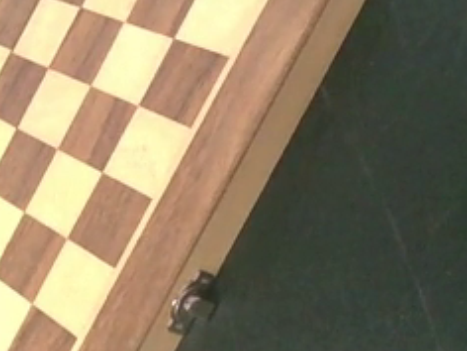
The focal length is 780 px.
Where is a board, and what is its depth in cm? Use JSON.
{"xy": [105, 94], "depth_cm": 32.6}
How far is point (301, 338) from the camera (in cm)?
27.7
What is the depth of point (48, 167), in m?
0.34
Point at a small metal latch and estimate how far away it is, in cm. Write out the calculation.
Position in the image: (192, 304)
Edge pixels: (169, 330), (214, 285)
Span in the image = √((214 - 169)² + (330 - 285)²) = 64 px
True span ≈ 2.5 cm
Distance from the camera = focal length × true span / span in the image = 780 × 2.5 / 64 = 30.5 cm
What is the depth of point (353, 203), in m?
0.28
